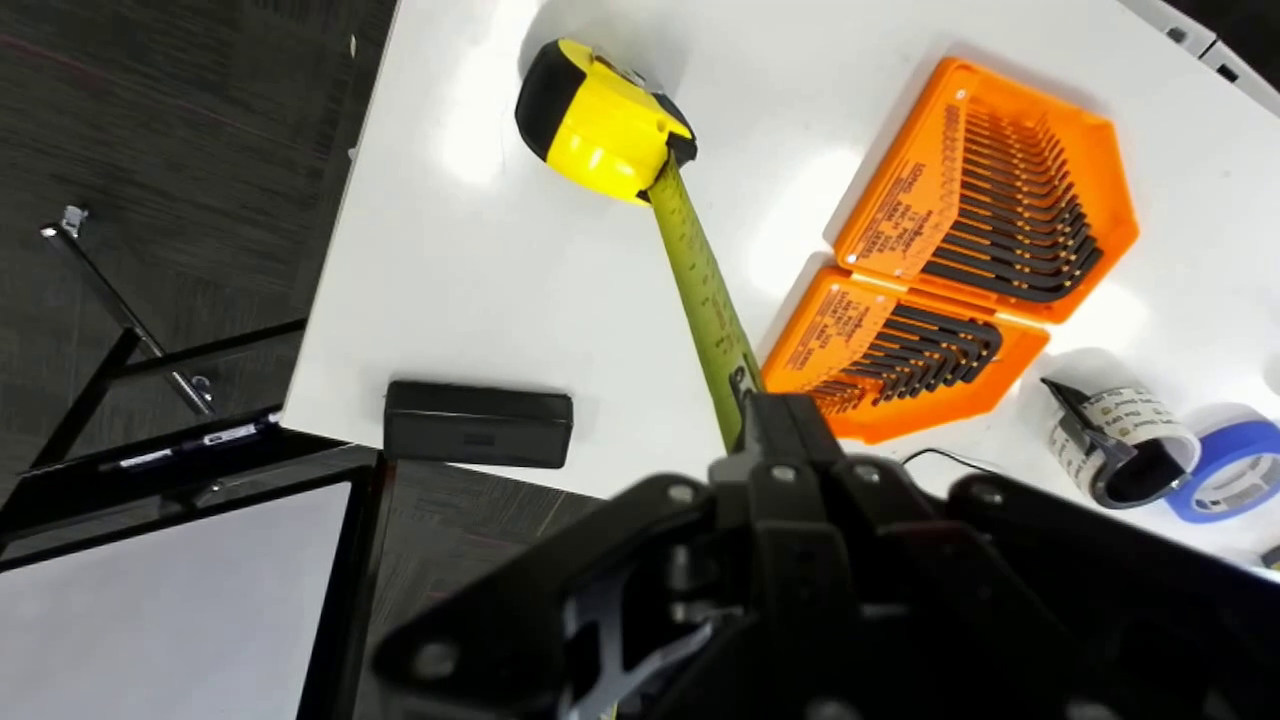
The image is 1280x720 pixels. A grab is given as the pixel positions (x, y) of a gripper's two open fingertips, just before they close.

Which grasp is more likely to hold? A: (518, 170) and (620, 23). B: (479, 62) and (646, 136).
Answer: A

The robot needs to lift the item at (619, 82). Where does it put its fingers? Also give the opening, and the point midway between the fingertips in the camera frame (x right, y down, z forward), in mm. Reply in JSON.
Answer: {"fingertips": [[552, 188], [643, 38]], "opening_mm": 84, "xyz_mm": [-24, -117, 351]}

